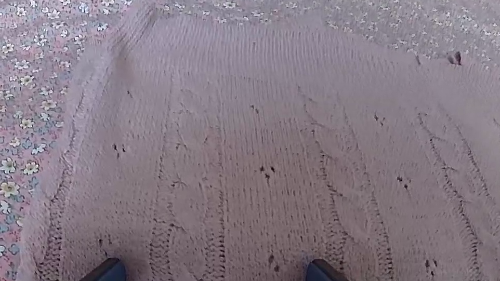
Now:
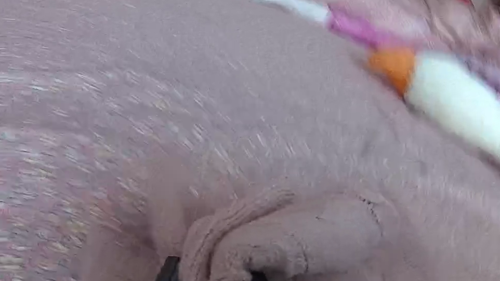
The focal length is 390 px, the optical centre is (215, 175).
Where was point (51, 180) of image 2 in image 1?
[67, 25]
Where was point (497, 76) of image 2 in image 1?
out of view
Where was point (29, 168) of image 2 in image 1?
[51, 21]
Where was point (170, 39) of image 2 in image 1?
out of view
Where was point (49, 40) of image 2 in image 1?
out of view
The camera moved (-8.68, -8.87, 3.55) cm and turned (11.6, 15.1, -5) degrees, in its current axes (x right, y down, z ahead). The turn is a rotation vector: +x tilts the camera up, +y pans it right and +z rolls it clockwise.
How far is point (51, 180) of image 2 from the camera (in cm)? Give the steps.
Match in image 1: (67, 25)
Lens distortion: too large to triangulate
Estimated depth ~ 24.6 cm
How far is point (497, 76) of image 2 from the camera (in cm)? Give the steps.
Match in image 1: out of view, so can't triangulate
Estimated depth ~ 109.3 cm
